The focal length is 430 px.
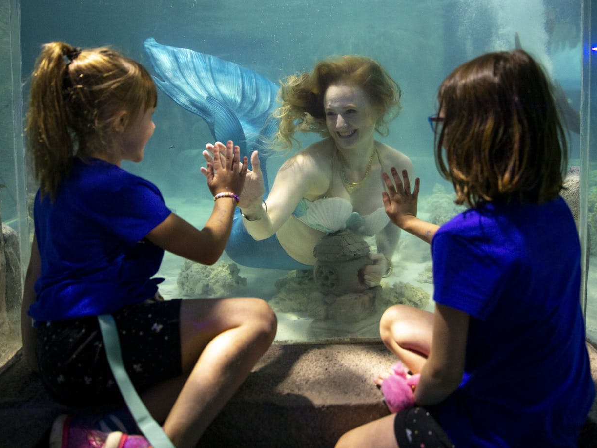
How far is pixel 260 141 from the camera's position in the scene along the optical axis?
3.83 metres

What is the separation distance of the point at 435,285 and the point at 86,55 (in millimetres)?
1187

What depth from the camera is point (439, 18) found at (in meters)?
16.1

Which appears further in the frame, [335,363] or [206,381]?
[335,363]

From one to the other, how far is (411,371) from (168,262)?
4211 mm

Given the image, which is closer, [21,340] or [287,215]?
[21,340]

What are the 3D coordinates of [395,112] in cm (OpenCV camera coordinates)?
(68, -78, 300)

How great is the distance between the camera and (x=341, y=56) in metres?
2.69

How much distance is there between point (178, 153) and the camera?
1725 centimetres

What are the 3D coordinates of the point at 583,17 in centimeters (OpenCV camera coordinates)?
(156, -113, 235)

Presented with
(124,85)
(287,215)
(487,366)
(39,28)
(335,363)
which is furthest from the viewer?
(39,28)

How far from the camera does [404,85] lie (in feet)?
69.8

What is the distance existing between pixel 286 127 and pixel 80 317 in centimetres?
197

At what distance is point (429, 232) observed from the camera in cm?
155

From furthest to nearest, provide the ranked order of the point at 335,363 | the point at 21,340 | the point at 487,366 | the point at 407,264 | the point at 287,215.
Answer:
the point at 407,264 > the point at 287,215 > the point at 21,340 > the point at 335,363 > the point at 487,366

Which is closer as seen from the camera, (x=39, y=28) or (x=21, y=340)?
(x=21, y=340)

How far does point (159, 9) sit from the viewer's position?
56.5 feet

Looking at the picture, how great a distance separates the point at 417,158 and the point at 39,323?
16464 mm

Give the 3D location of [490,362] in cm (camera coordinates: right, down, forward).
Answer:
(49, 35, 110)

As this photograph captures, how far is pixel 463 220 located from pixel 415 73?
23908 mm

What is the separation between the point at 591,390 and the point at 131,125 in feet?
5.21

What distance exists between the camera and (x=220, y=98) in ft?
13.1

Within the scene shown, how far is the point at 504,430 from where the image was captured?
3.55 ft
